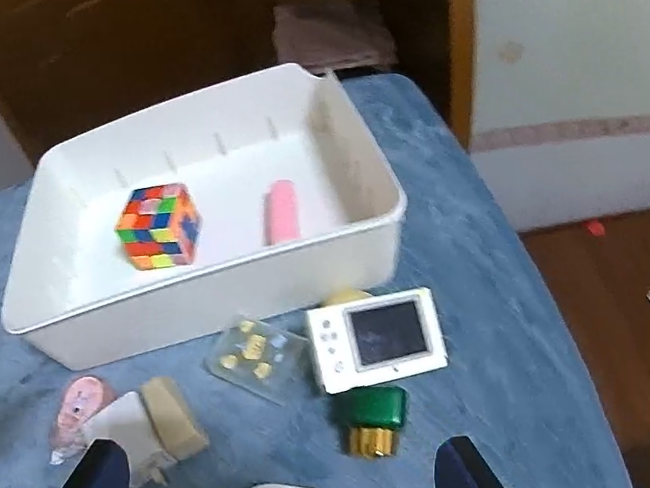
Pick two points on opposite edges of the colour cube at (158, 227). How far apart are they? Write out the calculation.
Actual span ≈ 7.6 cm
Endpoints: (115, 233), (199, 222)
Span in pixels = sqrt((199 - 115)^2 + (233 - 222)^2) = 85 px
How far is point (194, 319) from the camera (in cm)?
35.8
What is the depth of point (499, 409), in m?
0.302
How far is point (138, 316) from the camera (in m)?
0.337
